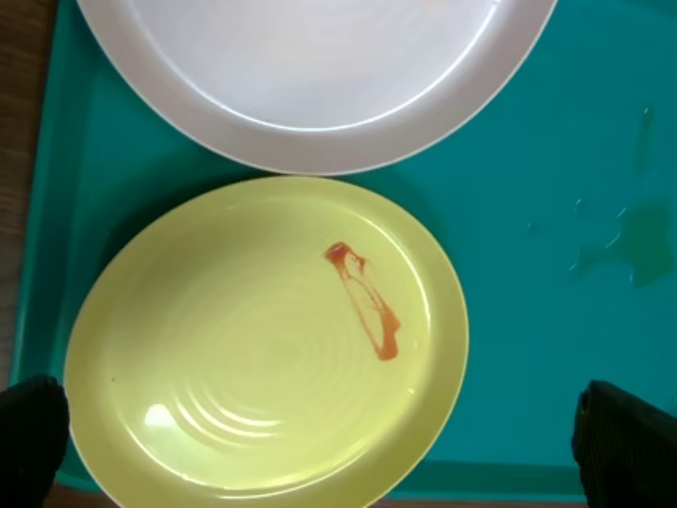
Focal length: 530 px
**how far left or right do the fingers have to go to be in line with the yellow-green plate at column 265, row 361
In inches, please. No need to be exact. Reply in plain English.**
Roughly 1 inch left for the yellow-green plate at column 265, row 361.

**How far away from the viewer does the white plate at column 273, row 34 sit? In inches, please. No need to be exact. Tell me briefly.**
About 8 inches from the camera.

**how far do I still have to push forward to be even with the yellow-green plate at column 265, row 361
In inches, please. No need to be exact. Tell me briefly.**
The yellow-green plate at column 265, row 361: 5 inches.

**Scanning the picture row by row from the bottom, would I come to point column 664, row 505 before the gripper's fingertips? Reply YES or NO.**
YES.

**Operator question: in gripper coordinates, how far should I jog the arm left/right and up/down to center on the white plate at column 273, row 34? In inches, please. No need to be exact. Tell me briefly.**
Shift 1 inch left and 2 inches up.

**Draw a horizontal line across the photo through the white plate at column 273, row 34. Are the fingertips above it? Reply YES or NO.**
NO.

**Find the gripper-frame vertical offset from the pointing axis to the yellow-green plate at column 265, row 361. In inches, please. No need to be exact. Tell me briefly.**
You'd move 4 inches down.

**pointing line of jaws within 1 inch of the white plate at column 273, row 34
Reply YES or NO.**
NO

